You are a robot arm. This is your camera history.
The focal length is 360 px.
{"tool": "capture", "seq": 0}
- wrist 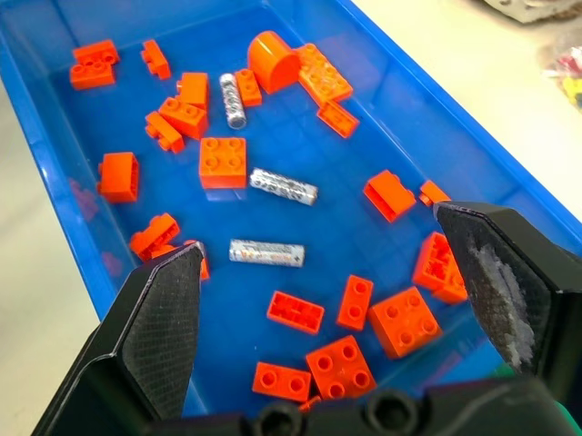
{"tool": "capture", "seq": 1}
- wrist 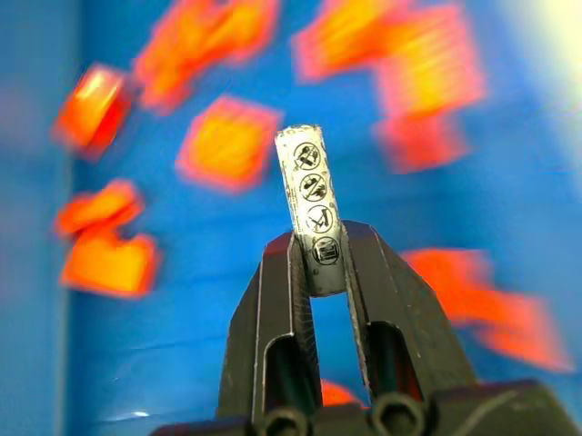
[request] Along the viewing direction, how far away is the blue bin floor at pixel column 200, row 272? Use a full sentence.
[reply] The distance from the camera to the blue bin floor at pixel column 200, row 272 comes out to 0.155 metres.
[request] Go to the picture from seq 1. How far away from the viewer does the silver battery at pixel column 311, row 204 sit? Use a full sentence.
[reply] Measured from the camera, the silver battery at pixel column 311, row 204 is 0.097 metres away.
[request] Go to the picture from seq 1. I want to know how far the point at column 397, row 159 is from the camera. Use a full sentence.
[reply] The distance between the lens and the point at column 397, row 159 is 0.175 metres.
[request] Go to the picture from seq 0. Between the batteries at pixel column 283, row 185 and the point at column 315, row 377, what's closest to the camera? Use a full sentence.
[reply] Comparing how far the batteries at pixel column 283, row 185 and the point at column 315, row 377 are from the camera, the nearer is the point at column 315, row 377.
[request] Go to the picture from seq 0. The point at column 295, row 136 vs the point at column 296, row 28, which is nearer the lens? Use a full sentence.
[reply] Of the two, the point at column 295, row 136 and the point at column 296, row 28, the one nearest the camera is the point at column 295, row 136.
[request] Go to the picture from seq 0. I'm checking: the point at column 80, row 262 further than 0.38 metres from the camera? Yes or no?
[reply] no
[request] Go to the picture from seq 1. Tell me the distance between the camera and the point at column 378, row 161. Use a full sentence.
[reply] The point at column 378, row 161 sits 0.174 metres from the camera.
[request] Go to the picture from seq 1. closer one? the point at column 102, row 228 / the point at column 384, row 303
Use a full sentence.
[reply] Looking at the point at column 102, row 228 and the point at column 384, row 303, what sits nearer the lens is the point at column 384, row 303.
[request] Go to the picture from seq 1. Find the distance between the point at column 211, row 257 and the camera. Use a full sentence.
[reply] The point at column 211, row 257 lies at roughly 0.157 metres from the camera.
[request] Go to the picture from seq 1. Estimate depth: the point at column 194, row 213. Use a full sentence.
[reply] The range from the camera to the point at column 194, row 213 is 0.160 metres.
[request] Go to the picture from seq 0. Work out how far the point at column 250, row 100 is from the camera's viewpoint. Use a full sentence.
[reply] The photo places the point at column 250, row 100 at a depth of 0.263 metres.
